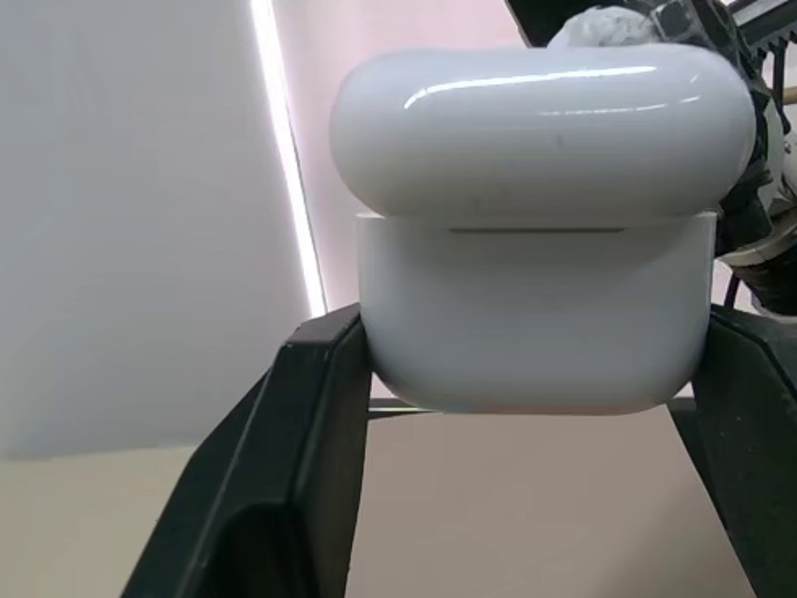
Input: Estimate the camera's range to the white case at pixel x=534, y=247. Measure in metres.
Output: ~0.085 m
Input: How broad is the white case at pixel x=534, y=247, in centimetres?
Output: ~4.8 cm
